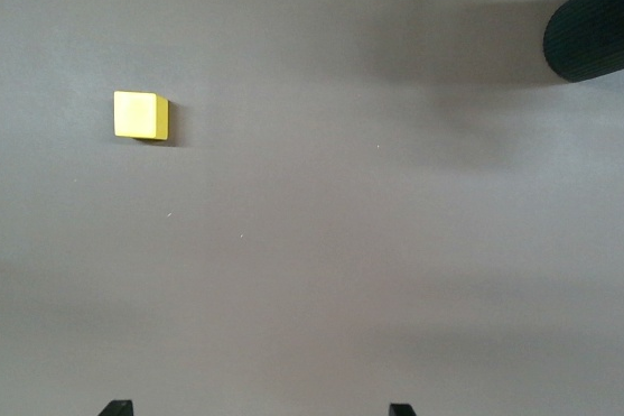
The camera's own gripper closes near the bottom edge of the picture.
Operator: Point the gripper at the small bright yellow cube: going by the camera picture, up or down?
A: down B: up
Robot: B
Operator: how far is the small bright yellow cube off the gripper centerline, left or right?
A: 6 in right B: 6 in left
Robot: B
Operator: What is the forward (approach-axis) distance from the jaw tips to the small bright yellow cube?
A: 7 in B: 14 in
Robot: B
